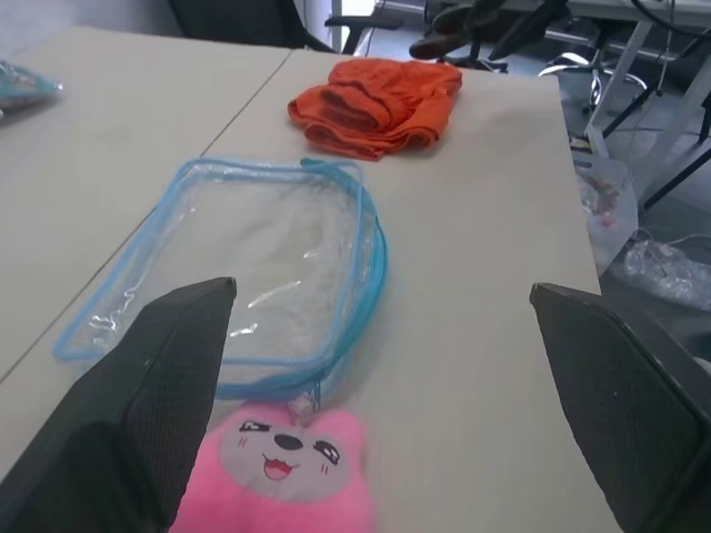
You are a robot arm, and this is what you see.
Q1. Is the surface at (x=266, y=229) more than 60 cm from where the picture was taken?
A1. no

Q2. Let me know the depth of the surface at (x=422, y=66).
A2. 57.4 cm

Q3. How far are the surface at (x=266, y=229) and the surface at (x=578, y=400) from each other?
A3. 33.7 cm

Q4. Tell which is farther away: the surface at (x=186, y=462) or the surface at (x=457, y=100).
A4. the surface at (x=457, y=100)

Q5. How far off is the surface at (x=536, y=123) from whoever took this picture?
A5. 52.4 cm

